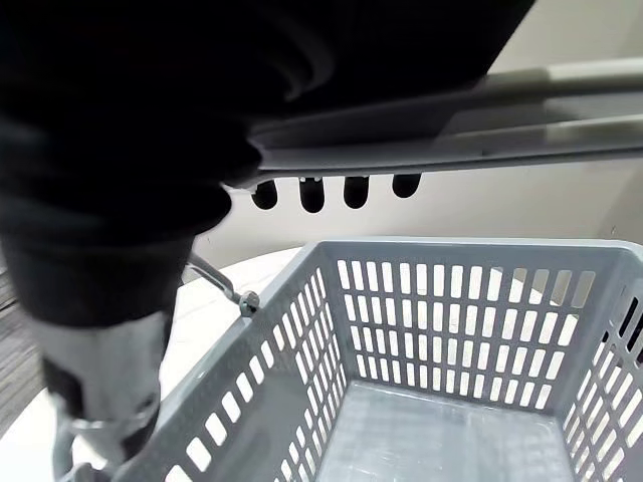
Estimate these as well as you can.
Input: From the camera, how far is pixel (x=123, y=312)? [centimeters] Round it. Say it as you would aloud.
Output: Seven centimetres.
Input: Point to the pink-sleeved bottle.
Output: Not visible.
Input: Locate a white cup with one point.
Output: No white cup visible.
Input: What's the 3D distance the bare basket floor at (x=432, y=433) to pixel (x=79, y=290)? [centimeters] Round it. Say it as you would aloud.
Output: Thirty-two centimetres.
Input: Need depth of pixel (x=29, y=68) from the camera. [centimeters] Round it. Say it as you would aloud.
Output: Four centimetres.
